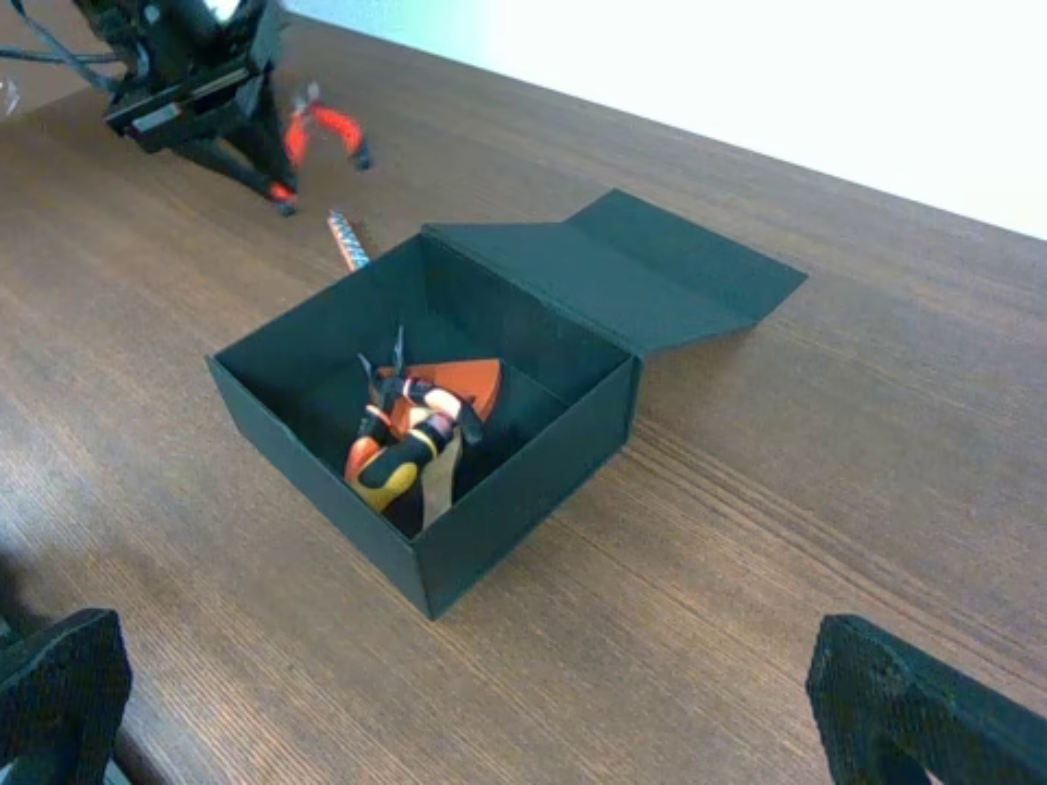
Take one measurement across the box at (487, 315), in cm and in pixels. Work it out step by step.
True span ≈ 21.5 cm
Edge pixels: (414, 236), (614, 452)
Apparent span = √((614 - 414)² + (452 - 236)²) = 294 px
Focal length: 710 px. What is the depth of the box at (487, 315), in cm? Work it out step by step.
Distance = focal length × true span / apparent span = 710 × 21.5 / 294 = 51.9 cm
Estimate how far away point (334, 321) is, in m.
0.503
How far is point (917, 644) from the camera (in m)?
0.377
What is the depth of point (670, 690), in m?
0.369
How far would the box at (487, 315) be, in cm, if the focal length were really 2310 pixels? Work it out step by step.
Distance = focal length × true span / apparent span = 2310 × 21.5 / 294 = 168.9 cm
